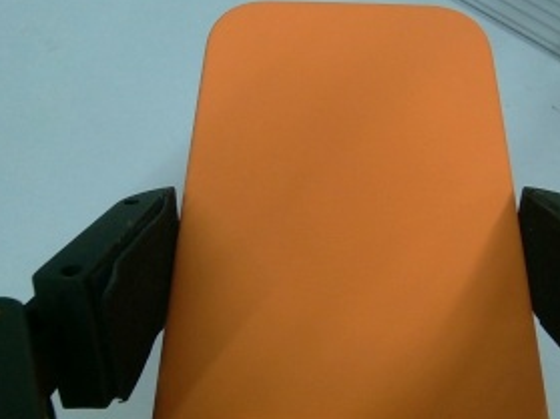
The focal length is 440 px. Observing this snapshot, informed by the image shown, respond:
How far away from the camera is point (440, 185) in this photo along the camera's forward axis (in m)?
0.089

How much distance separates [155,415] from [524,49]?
265 mm

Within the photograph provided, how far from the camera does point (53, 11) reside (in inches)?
10.09

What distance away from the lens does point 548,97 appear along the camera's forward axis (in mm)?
228

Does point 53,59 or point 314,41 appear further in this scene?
point 53,59

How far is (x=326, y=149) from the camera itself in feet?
0.306

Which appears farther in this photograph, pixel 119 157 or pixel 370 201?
pixel 119 157

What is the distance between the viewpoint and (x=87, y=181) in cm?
21.6

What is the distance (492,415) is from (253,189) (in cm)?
6.2

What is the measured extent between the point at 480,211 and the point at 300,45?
57 millimetres

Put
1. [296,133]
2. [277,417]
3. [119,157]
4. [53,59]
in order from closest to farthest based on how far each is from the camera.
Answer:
[277,417]
[296,133]
[119,157]
[53,59]

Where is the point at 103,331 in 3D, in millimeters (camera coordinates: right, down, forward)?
(-27, 19, 68)

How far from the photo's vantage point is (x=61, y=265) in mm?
68

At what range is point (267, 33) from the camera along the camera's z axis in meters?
0.106

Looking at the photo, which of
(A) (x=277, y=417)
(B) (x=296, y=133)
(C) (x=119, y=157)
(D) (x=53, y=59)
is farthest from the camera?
(D) (x=53, y=59)

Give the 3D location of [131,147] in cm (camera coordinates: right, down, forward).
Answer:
(-7.3, -3.1, 22.3)

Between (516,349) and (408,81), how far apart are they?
2.43 inches

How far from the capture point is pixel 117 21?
0.253m

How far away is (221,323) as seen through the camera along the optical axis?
0.081 meters

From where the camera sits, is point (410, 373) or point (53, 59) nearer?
point (410, 373)

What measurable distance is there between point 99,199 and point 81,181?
14 millimetres

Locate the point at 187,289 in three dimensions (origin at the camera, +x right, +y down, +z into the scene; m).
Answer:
(-0.017, 0.015, 0.085)

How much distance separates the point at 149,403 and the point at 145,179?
101mm
